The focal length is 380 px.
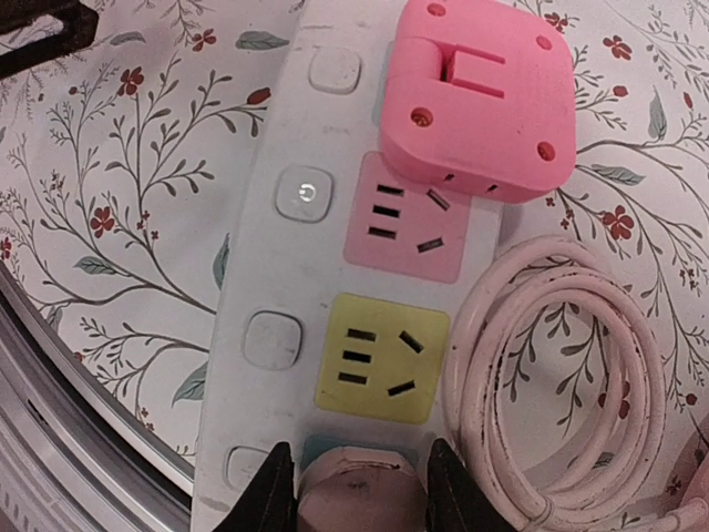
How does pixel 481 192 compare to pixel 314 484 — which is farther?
pixel 481 192

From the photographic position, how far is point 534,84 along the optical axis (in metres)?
0.093

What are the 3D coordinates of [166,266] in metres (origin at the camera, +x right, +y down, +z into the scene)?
(-0.081, 0.001, 0.148)

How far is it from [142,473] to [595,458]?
0.200m

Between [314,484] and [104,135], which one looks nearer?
[314,484]

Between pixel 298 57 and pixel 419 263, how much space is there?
7.6 cm

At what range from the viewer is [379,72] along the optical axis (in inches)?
4.28

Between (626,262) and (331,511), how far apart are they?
14.3 centimetres

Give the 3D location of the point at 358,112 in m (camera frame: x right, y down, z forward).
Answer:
(0.001, -0.046, 0.108)

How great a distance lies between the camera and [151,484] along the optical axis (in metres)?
0.140

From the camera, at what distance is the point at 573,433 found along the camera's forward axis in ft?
0.411

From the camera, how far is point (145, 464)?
0.462 feet

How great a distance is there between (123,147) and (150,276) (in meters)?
0.069

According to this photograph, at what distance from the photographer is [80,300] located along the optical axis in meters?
0.152

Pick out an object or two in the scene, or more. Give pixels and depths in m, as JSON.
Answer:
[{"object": "pink square adapter", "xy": [479, 94], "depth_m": 0.093}, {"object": "pale pink round plug", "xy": [360, 493], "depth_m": 0.075}]

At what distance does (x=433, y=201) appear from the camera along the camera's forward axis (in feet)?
0.347

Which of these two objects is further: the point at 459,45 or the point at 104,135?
the point at 104,135

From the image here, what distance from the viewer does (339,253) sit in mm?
104
